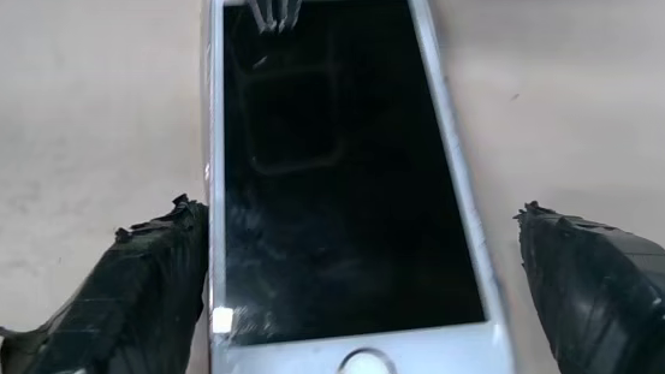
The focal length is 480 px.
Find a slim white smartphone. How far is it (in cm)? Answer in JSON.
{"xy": [343, 214], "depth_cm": 9.9}
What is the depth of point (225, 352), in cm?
8.7
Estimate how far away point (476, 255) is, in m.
0.10
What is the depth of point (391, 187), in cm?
10.2
